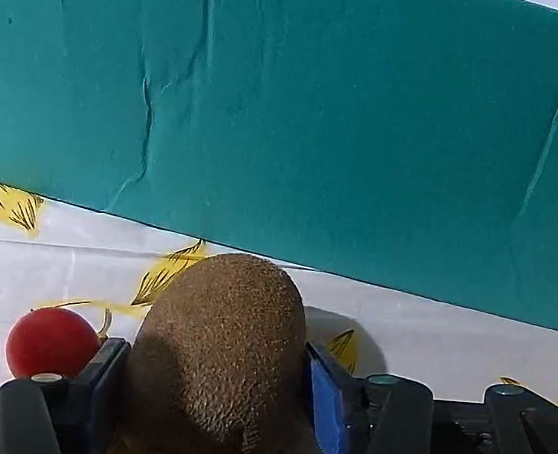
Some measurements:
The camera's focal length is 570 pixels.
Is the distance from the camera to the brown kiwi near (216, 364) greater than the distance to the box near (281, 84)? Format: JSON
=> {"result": false}
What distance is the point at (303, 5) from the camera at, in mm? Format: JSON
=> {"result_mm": 145}
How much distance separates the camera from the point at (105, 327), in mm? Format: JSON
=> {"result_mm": 175}
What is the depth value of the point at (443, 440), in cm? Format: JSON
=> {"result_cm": 8.9}
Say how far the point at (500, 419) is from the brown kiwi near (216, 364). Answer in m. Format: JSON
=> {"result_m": 0.058}
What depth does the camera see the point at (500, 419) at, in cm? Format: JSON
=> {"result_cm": 8.2}
